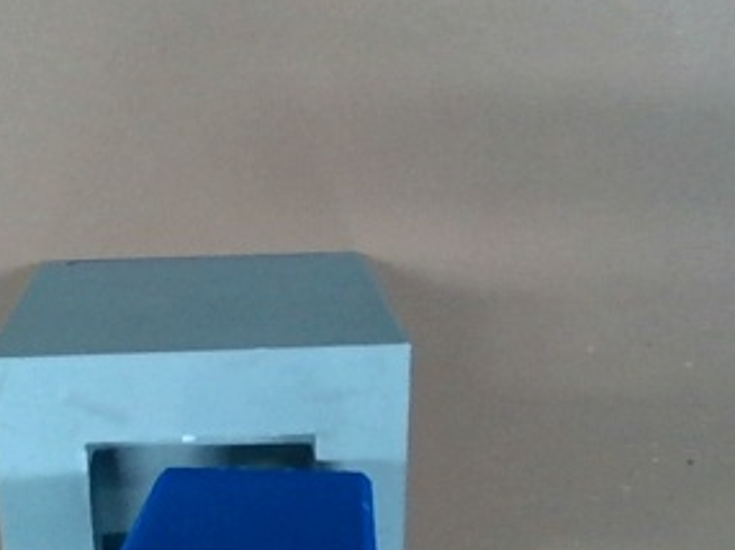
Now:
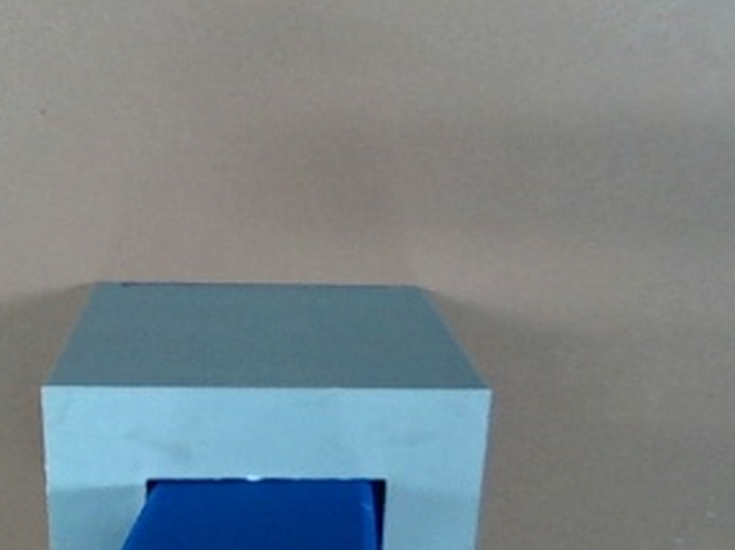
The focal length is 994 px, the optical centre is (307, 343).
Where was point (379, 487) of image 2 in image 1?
[311, 445]
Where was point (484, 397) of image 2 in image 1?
[405, 350]
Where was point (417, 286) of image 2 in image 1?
[355, 251]
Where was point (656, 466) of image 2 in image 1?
[599, 416]
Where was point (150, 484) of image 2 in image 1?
[90, 446]
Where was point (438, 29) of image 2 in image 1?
[358, 0]
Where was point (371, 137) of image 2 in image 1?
[300, 108]
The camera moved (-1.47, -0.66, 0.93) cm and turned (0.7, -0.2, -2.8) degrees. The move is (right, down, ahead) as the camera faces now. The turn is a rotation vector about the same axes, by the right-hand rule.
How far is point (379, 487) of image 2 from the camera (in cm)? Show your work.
In image 1: (311, 445)
Lens distortion: small
Without the rotation = (311, 445) rotated by (-0.7, 0.2, 2.8) degrees = (309, 457)
Parallax in x = 309 − 379 = -70 px
Pixels from centre = 309 − 307 = 2 px
Depth = (focal length × move right − pixels from centre × move ahead) / parallax = (994 × (-1.47) − 2 × 0.93) / (-70) = (-1461.18 − 1.86) / (-70) = -1463.04 / (-70) = 20.9 cm
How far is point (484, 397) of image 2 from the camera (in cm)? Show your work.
In image 1: (405, 350)
Lens distortion: small
Without the rotation = (405, 350) rotated by (-0.7, 0.2, 2.8) degrees = (408, 367)
Parallax in x = 408 − 484 = -76 px
Pixels from centre = 408 − 307 = 101 px
Depth = (focal length × move right − pixels from centre × move ahead) / parallax = (994 × (-1.47) − 101 × 0.93) / (-76) = (-1461.18 − 93.93) / (-76) = -1555.11 / (-76) = 20.5 cm
